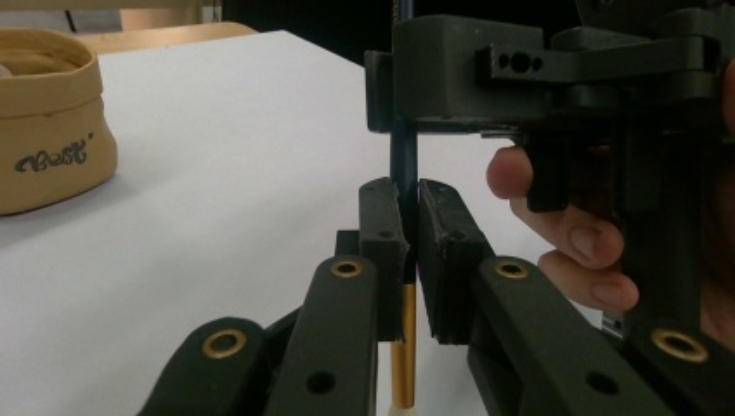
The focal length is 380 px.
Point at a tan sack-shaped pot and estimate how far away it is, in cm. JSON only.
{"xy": [58, 141], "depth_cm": 19.9}
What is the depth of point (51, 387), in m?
0.151
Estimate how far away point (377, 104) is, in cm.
9.9
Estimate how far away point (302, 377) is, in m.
0.049
